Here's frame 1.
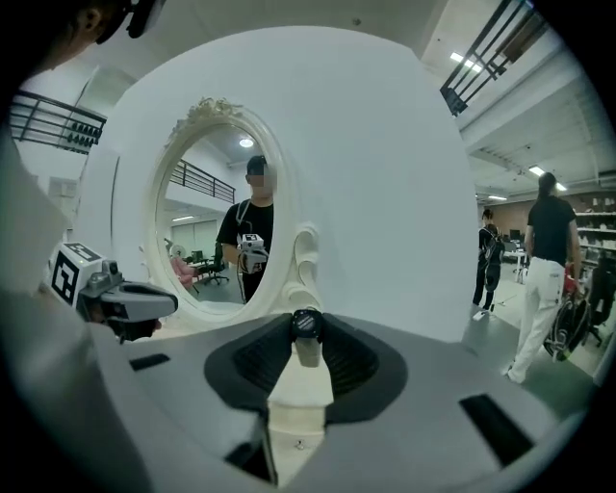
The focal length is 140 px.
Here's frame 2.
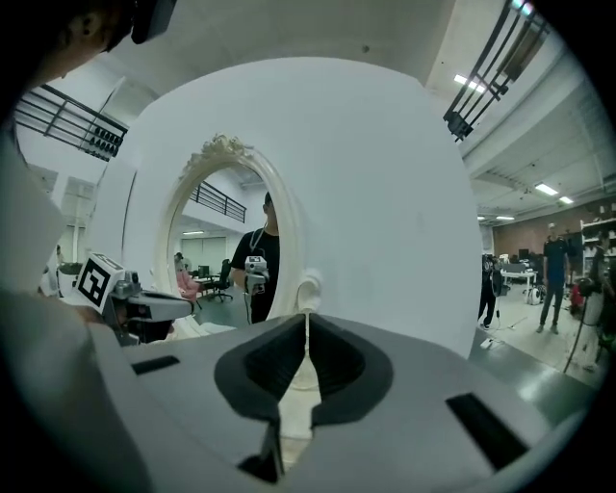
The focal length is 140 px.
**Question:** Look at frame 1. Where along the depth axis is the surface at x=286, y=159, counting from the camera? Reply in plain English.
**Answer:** Around 29.4 centimetres.

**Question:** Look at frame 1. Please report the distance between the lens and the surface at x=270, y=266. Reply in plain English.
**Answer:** 31.8 centimetres.

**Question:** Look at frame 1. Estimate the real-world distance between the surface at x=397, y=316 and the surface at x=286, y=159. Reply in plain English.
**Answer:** roughly 47.5 centimetres

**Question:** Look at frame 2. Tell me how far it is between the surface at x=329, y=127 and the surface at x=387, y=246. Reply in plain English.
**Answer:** Looks like 36.4 centimetres.

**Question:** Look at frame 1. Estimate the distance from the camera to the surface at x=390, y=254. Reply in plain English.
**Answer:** Close to 31.2 centimetres.

